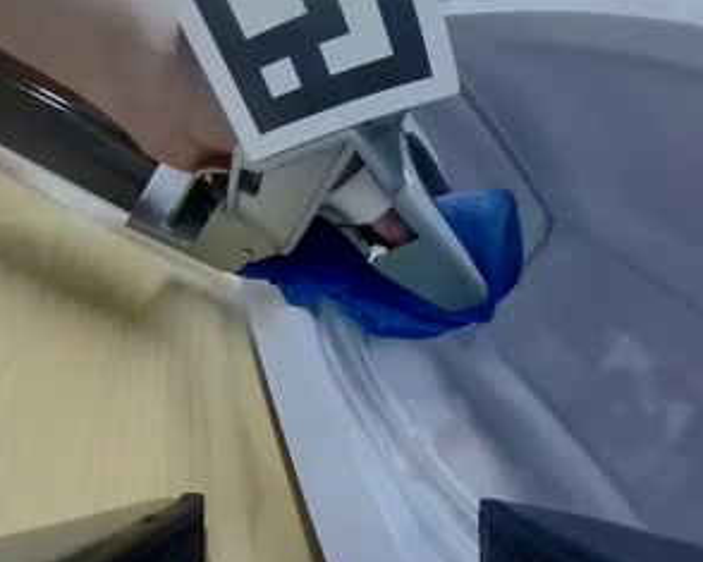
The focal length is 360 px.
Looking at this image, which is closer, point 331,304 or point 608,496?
point 331,304

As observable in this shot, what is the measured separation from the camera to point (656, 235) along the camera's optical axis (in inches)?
9.37

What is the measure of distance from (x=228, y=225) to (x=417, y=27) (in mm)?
106

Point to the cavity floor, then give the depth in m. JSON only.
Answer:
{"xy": [646, 393], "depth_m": 0.256}

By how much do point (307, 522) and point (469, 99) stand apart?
283 mm

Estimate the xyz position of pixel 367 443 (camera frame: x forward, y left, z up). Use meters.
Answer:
(0.118, -0.006, -0.057)

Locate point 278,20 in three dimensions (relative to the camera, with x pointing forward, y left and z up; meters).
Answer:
(0.100, 0.021, 0.082)

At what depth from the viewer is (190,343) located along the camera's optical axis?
181mm

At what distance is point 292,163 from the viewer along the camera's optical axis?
0.398 ft

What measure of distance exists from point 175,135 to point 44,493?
5.47 inches

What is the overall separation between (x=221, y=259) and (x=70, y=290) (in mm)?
79

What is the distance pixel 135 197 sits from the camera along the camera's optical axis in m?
0.219

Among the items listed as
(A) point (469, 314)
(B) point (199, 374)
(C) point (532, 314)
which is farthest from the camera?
(C) point (532, 314)

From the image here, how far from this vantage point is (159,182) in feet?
0.556

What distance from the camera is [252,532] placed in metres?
0.110

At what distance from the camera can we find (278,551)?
110 mm

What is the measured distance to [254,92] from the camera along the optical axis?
0.109m

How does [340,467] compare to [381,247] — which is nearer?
[340,467]
